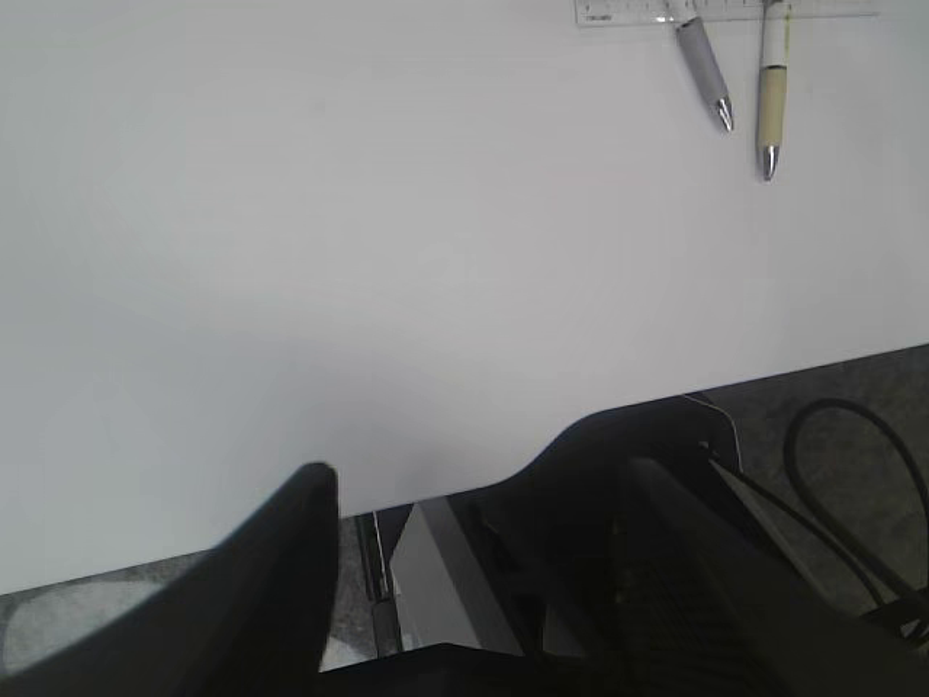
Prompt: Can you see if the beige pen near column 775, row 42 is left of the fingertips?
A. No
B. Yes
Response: A

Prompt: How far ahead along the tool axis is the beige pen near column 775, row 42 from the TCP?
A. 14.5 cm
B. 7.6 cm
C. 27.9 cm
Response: C

